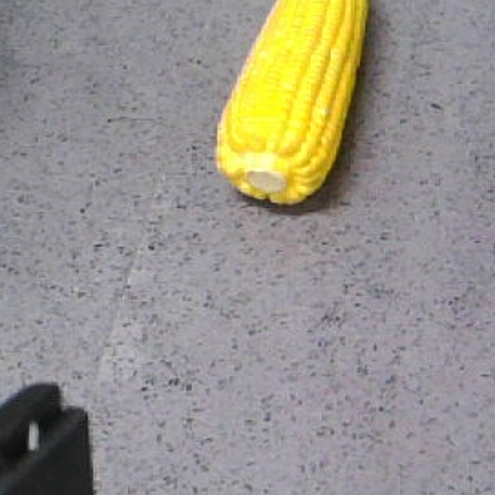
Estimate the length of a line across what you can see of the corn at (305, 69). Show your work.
Actual size ≈ 4.7 cm
Opposite edges: (249, 55), (354, 81)
Size in the image = √((354 − 249)² + (81 − 55)²) = 108 px
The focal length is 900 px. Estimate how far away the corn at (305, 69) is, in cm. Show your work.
Depth = focal length × actual size ÷ size in the image = 900 × 4.7 ÷ 108 = 39.2 cm
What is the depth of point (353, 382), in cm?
33.0
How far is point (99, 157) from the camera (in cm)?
41.0
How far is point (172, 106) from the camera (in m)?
0.434
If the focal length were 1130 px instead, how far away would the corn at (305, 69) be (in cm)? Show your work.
Depth = focal length × actual size ÷ size in the image = 1130 × 4.7 ÷ 108 = 49.2 cm
